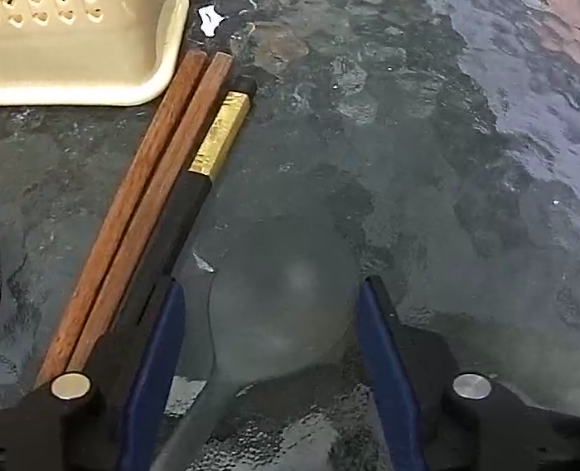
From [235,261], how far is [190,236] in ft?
0.05

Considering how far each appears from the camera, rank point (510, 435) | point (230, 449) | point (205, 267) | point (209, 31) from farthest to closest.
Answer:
1. point (209, 31)
2. point (205, 267)
3. point (230, 449)
4. point (510, 435)

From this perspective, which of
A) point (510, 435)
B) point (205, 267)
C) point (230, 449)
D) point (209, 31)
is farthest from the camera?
point (209, 31)

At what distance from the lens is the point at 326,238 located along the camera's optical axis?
0.471ft

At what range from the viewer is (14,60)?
0.15m

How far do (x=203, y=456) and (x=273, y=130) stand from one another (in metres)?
0.10

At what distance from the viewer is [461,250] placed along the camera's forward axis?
0.14 m

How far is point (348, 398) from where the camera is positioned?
0.12 m

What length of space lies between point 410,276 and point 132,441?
90mm

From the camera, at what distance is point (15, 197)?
14.4 centimetres

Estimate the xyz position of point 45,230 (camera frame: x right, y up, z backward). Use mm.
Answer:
(-73, 0, -140)

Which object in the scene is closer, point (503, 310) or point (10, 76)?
point (503, 310)

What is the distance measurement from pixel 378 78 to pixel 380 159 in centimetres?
3.5

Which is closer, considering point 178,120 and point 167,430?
point 167,430

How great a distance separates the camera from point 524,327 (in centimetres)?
13.3

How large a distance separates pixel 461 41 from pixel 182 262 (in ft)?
0.44

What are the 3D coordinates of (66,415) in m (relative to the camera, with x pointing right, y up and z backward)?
(-0.034, -0.030, -0.072)

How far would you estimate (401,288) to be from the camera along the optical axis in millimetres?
138

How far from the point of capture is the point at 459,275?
0.14m

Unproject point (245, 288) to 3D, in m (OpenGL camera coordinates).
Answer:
(-0.012, -0.014, -0.136)

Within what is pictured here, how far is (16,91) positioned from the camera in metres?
0.16

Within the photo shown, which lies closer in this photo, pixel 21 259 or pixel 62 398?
pixel 62 398

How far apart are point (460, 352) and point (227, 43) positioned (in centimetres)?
13.2
